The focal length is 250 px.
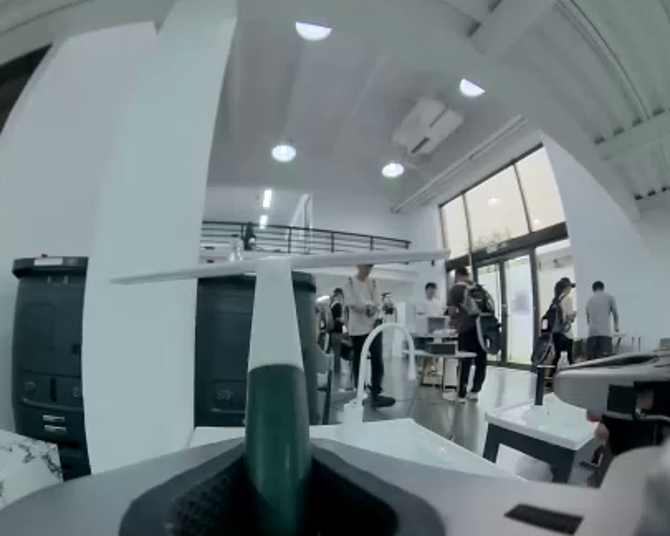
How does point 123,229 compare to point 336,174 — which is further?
point 336,174

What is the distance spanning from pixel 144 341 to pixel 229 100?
569.2 centimetres

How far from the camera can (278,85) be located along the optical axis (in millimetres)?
4415

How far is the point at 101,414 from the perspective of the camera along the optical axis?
31.6 centimetres

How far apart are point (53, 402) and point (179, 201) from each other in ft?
2.81

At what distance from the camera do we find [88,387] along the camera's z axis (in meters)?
0.32

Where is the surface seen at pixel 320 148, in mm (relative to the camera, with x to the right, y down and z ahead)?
(-274, -2931, 6025)

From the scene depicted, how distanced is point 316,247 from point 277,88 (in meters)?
3.70

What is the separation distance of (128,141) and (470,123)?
6365mm

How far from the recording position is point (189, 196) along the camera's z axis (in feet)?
1.65

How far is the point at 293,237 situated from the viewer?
6.42 meters

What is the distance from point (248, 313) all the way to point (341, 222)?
6.01 m

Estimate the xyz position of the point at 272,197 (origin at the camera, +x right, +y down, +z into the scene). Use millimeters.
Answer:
(-1526, -1817, 6205)

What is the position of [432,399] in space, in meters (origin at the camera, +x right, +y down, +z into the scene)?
(1.264, 1.545, 2.809)

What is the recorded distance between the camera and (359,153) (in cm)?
619.2

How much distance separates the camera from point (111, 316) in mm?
374

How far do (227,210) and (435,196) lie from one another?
5.40m

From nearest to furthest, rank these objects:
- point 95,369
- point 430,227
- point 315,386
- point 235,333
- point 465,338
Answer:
point 95,369 < point 235,333 < point 315,386 < point 465,338 < point 430,227

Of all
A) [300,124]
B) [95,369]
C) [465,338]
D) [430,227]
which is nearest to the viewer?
[95,369]

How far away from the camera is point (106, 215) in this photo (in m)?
0.41

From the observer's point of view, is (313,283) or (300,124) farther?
(300,124)

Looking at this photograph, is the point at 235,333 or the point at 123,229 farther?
the point at 235,333

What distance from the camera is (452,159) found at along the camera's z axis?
5571 millimetres
